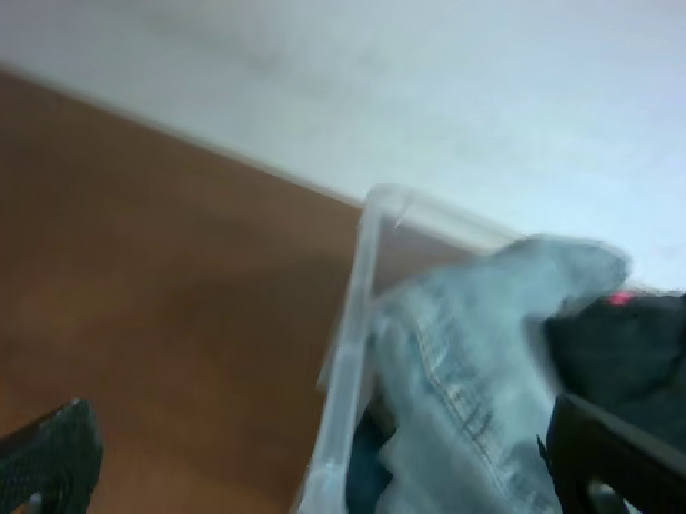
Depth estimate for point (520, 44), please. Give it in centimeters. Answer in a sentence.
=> Seen from the camera, point (520, 44) lies at a depth of 51.1 centimetres.
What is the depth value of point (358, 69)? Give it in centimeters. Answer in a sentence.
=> Along the camera's viewing axis, point (358, 69) is 54.4 centimetres out.
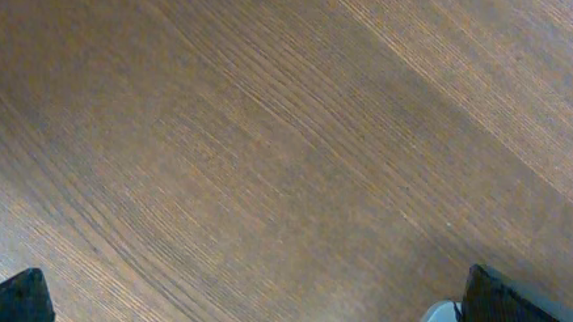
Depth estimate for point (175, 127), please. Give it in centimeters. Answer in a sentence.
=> Seen from the camera, point (175, 127) lies at a depth of 33.0 centimetres.
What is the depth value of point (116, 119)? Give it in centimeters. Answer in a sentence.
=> Along the camera's viewing axis, point (116, 119) is 32.4 centimetres out.
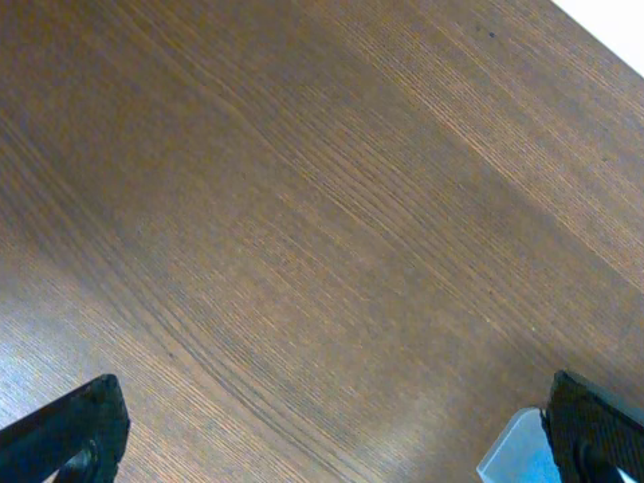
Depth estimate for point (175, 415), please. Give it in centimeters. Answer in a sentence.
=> Seen from the camera, point (175, 415) lies at a depth of 32.7 centimetres.
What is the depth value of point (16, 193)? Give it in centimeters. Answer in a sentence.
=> Along the camera's viewing axis, point (16, 193) is 33.7 centimetres out.
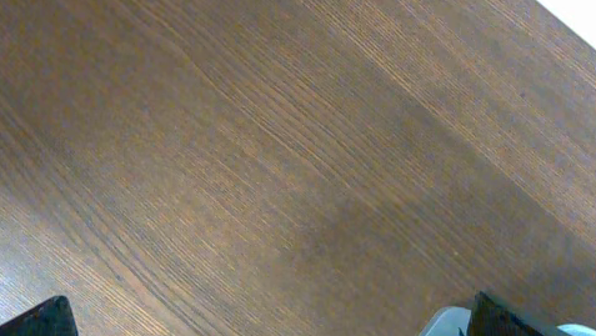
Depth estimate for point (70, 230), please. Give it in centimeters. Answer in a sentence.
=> Seen from the camera, point (70, 230) lies at a depth of 31.7 centimetres.
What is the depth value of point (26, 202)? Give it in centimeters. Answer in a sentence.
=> Along the camera's viewing axis, point (26, 202) is 31.4 centimetres out.
